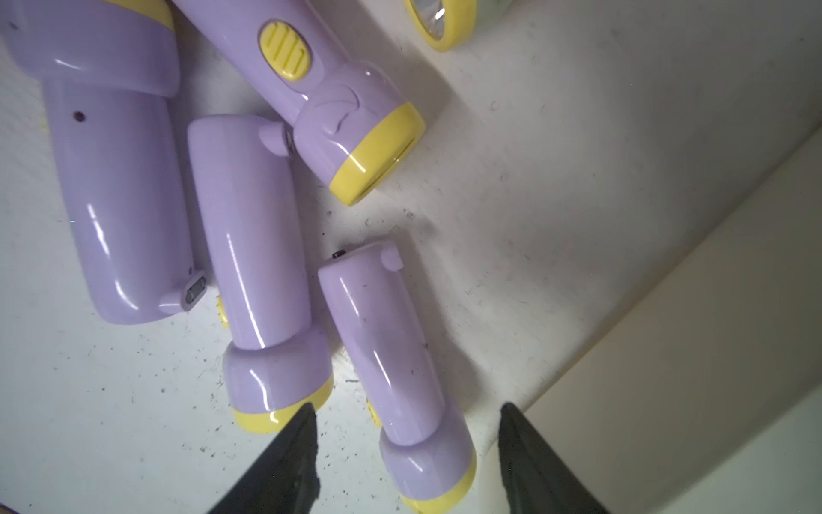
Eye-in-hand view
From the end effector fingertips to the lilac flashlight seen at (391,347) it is 3 centimetres.
